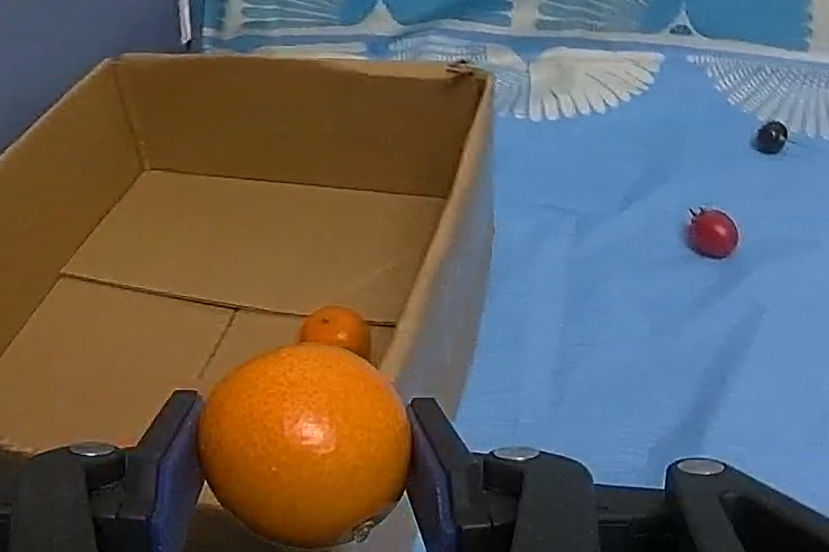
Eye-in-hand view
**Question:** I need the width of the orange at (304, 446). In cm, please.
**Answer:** 3.2 cm, roughly.

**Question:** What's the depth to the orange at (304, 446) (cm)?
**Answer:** It's 11.9 cm away.

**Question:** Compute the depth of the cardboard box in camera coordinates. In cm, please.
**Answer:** Around 60.0 cm.

